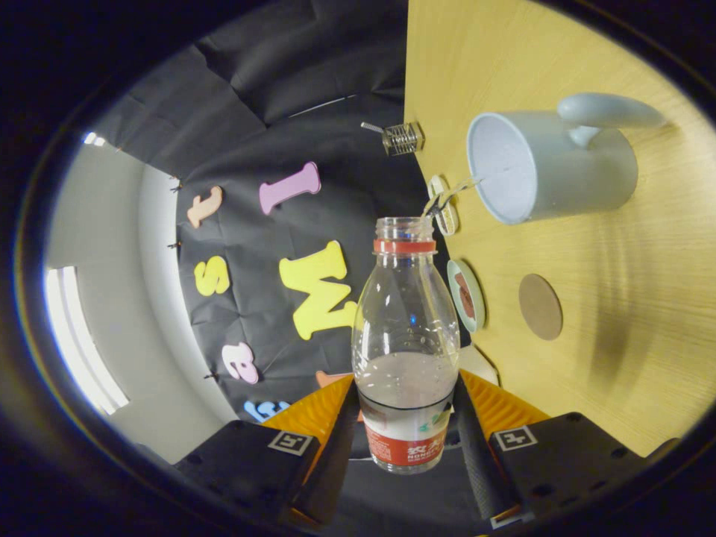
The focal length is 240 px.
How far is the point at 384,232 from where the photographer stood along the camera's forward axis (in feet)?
0.347

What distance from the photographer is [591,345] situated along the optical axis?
14.2 cm

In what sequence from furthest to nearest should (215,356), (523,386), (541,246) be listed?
(215,356)
(523,386)
(541,246)

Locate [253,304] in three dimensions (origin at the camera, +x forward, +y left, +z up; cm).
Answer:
(102.7, 47.6, -17.8)

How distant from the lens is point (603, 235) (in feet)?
0.360

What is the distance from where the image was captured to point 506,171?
0.096 meters

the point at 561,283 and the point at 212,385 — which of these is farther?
the point at 212,385

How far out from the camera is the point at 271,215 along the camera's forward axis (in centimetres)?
97.6

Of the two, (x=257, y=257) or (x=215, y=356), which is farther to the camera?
(x=215, y=356)

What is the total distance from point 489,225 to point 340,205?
62.4 cm

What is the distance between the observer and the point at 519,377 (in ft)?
1.149

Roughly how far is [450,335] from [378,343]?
3.4cm

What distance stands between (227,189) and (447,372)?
4.368 feet

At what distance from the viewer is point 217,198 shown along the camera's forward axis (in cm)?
111.4

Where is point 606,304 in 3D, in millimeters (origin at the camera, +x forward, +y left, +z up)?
(118, -199, -32)

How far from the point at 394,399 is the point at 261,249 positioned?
1011mm

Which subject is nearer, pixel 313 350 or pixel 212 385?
pixel 313 350

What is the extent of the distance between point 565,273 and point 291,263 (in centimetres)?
89.5

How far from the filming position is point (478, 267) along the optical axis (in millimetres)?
437

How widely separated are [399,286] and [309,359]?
3.144ft

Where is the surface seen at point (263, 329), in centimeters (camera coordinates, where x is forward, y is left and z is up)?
(101.3, 43.4, -30.2)

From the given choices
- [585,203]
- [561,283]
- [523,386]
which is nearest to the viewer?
[585,203]

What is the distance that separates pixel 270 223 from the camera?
0.979 meters
